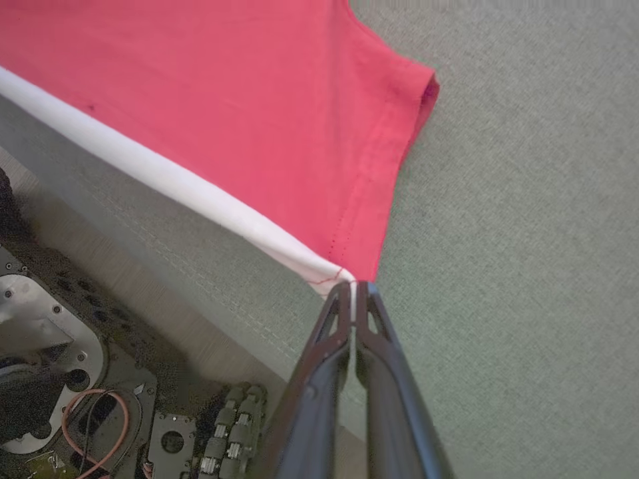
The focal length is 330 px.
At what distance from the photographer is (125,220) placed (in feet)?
0.69

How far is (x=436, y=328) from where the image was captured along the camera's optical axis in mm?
181

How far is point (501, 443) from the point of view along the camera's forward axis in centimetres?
17.4

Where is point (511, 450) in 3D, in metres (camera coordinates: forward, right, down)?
(0.173, 0.113, 0.125)

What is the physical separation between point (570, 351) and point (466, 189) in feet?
0.38

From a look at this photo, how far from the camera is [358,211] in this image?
16.2 cm

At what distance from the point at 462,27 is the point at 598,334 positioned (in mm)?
201

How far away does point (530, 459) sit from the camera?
0.17 metres

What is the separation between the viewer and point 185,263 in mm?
205

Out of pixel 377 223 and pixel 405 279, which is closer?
pixel 377 223

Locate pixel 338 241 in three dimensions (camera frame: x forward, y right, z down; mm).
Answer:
(158, 9, 1)

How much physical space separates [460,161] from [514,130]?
38 mm

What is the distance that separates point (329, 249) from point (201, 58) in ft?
0.41

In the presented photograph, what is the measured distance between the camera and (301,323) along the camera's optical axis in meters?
0.19

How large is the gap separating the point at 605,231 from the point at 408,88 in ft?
0.48

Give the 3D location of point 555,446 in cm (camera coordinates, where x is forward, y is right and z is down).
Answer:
(17.1, 14.0, 12.3)

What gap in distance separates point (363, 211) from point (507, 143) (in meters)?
0.10

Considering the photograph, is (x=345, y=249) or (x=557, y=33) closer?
(x=345, y=249)

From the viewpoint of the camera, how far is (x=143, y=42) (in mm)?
191

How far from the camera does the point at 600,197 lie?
0.603 feet

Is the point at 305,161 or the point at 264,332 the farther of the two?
the point at 264,332
